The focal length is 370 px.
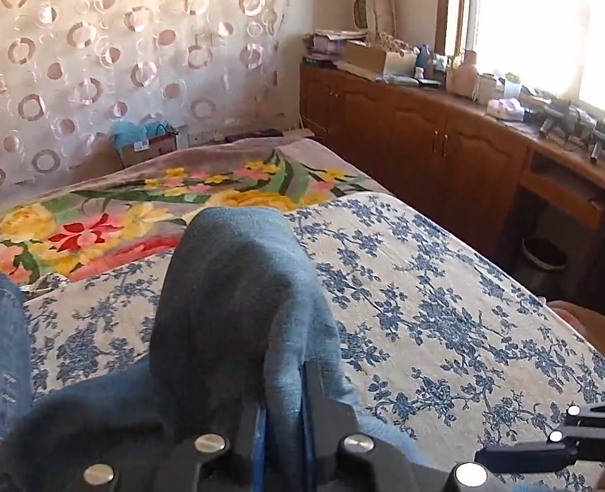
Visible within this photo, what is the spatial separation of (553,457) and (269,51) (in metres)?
2.22

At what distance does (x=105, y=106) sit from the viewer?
1.63 metres

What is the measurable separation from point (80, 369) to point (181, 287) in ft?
0.70

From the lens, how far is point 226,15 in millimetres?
1685

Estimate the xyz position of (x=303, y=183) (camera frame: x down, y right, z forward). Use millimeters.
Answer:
(-206, 3, 1190)

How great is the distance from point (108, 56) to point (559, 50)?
86.03 inches

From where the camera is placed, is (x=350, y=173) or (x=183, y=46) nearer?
(x=350, y=173)

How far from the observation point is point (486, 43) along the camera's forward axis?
5.038 feet

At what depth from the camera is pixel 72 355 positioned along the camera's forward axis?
282 millimetres

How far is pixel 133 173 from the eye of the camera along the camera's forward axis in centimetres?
121.4

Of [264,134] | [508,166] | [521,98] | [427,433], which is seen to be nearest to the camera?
[427,433]

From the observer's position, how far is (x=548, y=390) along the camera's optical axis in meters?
0.27

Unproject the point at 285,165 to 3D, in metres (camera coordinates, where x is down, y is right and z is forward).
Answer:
(-0.293, -0.061, 1.309)

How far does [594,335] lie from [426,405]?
70.7cm

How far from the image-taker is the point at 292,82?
2.13 metres

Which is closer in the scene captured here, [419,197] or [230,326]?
[230,326]

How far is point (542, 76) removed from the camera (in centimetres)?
132.7

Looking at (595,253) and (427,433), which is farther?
(595,253)

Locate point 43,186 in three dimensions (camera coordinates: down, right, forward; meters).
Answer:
(-0.360, -1.400, 1.606)

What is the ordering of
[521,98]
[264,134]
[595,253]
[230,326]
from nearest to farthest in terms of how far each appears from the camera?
[230,326] → [595,253] → [521,98] → [264,134]

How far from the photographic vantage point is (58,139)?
5.084 ft

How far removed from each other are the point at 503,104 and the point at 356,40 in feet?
3.29

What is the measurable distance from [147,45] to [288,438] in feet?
6.68
